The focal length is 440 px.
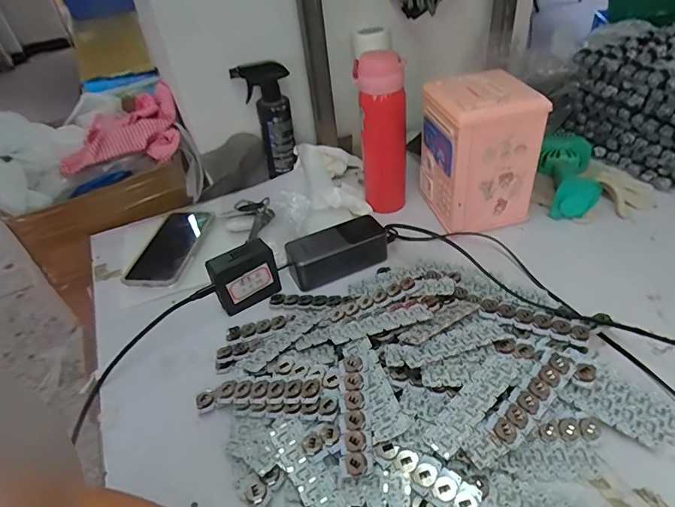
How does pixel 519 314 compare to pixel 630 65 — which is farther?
pixel 630 65

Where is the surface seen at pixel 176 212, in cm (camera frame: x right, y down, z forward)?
(-27.1, -6.9, 74.7)

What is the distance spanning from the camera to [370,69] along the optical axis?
1.928ft

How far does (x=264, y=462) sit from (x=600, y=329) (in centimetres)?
36.1

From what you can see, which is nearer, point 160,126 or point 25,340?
point 160,126

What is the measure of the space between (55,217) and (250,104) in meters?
0.362

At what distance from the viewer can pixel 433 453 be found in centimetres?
37.6

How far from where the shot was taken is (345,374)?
43.1 centimetres

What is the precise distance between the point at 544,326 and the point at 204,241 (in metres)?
0.473

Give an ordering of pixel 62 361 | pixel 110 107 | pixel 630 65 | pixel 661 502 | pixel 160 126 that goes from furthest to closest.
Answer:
pixel 62 361 > pixel 110 107 > pixel 160 126 > pixel 630 65 > pixel 661 502

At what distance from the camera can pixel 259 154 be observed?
0.799 m

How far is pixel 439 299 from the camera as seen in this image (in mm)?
498

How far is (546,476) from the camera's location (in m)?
0.377

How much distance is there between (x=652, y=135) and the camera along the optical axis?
67.6 cm

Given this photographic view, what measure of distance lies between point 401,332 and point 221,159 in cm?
47.6

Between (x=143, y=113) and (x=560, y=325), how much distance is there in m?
0.832

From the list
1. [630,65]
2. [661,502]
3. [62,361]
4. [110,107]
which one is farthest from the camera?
[62,361]

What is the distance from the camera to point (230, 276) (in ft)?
1.738

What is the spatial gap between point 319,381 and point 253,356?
0.089m

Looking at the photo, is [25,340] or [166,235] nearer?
[166,235]

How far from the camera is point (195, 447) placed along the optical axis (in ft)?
1.614

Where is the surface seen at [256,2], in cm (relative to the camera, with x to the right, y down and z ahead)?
(-14.4, -44.6, 79.0)

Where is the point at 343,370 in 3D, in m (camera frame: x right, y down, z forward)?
(0.006, 0.115, 0.435)
